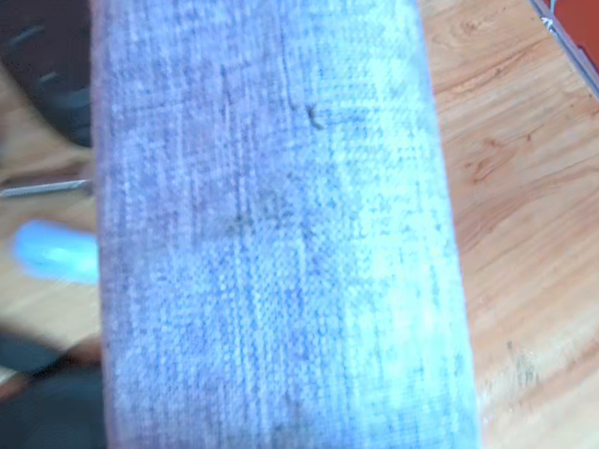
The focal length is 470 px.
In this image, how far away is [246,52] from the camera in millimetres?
77

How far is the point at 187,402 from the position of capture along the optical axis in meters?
0.070

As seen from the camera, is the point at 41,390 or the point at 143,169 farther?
the point at 41,390

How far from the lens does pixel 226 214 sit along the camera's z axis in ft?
0.240

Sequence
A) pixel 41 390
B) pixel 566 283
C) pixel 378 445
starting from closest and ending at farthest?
pixel 378 445 < pixel 41 390 < pixel 566 283

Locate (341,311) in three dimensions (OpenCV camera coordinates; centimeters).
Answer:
(0.6, 1.2, 7.1)

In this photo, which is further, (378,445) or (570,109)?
(570,109)

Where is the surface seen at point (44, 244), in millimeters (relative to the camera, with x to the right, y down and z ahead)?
(-164, 13, 305)

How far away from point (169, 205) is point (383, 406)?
4.4cm

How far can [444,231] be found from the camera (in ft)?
0.270

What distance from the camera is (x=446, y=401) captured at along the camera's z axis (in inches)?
2.90

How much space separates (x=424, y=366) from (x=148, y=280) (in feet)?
0.147

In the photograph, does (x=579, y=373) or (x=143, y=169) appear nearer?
(x=143, y=169)

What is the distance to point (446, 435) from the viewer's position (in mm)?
73

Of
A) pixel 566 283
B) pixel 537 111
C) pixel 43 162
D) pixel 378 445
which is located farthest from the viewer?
pixel 537 111

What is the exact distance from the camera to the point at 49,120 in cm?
32.3

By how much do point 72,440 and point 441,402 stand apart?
27.1cm

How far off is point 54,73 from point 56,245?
4.13 inches

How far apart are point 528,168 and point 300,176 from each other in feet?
1.399

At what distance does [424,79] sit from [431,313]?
40 millimetres

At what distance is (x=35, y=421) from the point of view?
27.9 cm

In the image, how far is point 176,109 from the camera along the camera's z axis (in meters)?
0.077

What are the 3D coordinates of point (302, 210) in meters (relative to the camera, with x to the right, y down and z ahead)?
(0.001, -0.002, 0.073)
